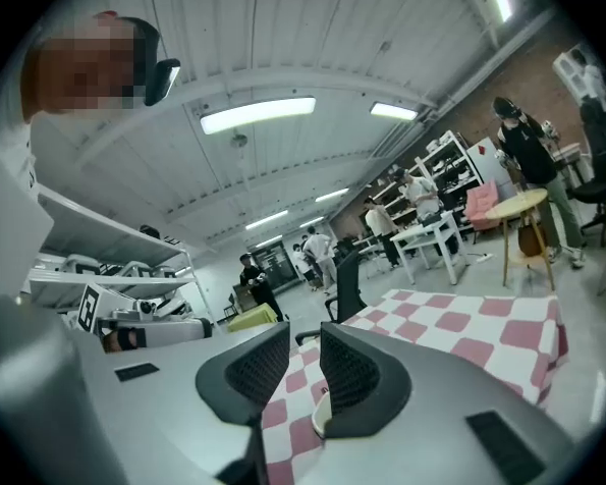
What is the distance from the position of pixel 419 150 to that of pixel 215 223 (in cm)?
553.7

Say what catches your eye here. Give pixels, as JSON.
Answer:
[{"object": "cup", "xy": [319, 419]}]

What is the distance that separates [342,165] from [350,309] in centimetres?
372.7

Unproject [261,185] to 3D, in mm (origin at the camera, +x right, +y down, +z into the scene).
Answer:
(-819, -1114, 2890)

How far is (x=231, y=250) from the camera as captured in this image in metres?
4.904

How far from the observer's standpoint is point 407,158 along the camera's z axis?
11.201ft

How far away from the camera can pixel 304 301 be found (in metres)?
4.065

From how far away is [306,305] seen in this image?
12.035 ft

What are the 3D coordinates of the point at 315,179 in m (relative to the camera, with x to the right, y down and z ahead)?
(0.321, -1.661, 3.921)

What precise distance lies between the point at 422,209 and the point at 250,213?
3.894m

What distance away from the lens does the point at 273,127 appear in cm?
191.2

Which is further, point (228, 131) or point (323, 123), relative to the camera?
point (323, 123)

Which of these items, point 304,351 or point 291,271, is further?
point 291,271

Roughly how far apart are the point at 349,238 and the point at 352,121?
3.547 m

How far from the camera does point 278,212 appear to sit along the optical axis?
13.980 feet

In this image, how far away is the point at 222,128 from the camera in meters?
1.221

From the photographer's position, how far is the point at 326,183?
4.462m

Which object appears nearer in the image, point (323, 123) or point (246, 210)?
point (323, 123)
